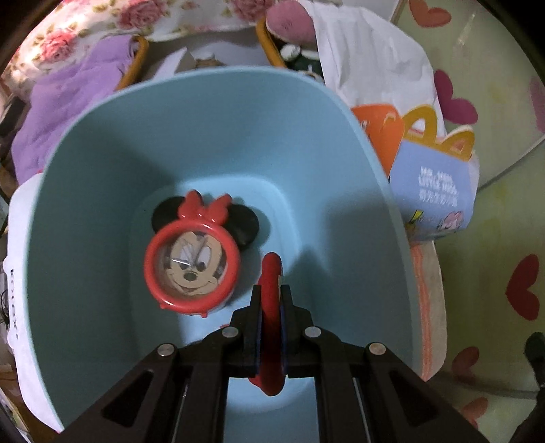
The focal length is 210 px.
Input: between the meal box at (x=433, y=191) and the surface at (x=130, y=355) which is further from camera
Answer in a sentence.
Output: It's the surface at (x=130, y=355).
Input: What's the depth of the red Minnie Mouse clock at (x=192, y=264) in this frame? In m, please. Tell me briefly.
Output: Looks like 0.196 meters.
Input: I'd like the distance from the camera to the surface at (x=362, y=142). In m, please. Tell me briefly.
Output: Maybe 0.114 meters.
Input: What is the distance between the camera and the surface at (x=429, y=144)? In m, please. Answer in a sentence.
Output: It's about 0.131 meters away.
Input: Camera-to-light blue plastic bin at (x=102, y=164) range? In m, please. Tell me briefly.
Output: 0.149 meters or so.
